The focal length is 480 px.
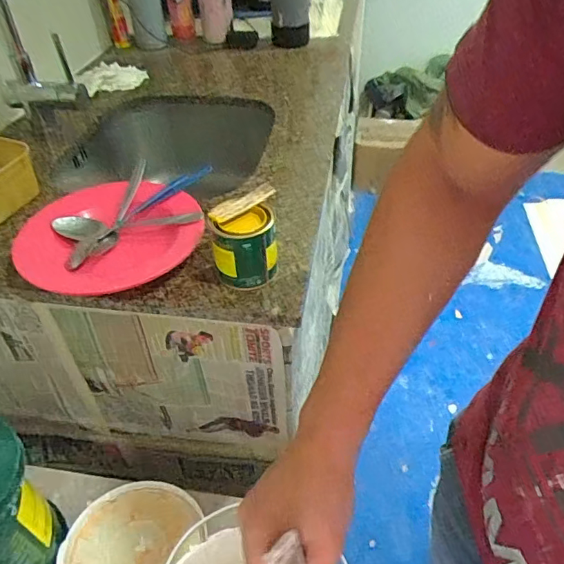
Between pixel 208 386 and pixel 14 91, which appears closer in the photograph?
pixel 208 386

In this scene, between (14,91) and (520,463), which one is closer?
(520,463)

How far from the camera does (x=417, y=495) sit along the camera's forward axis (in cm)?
130.9

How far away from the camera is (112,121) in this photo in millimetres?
1010

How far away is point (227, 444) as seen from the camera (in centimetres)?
77.9

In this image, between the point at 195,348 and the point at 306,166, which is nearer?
the point at 195,348

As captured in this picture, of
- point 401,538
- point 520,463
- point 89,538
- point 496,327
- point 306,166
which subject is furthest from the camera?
point 496,327

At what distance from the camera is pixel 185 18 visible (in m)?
1.26

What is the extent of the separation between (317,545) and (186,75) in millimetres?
1027

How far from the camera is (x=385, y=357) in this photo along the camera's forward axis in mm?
386

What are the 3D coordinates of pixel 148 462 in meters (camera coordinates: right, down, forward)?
(-0.238, 0.320, 0.847)

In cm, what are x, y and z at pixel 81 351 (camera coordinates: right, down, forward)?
(-27.8, 9.6, 66.2)

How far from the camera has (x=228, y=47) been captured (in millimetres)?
1233

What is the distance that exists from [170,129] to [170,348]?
26.15 inches

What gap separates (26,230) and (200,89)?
0.58m

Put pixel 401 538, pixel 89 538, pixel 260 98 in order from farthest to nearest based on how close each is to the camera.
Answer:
pixel 401 538
pixel 260 98
pixel 89 538

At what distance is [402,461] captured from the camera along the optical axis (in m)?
1.38

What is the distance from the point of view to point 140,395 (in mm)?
704

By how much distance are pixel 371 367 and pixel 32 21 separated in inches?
47.27

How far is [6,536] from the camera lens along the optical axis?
0.50 meters

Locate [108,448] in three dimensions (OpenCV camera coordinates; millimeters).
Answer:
(-307, 295, 846)

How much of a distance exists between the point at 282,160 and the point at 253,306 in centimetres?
34.5

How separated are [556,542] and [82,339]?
0.57m
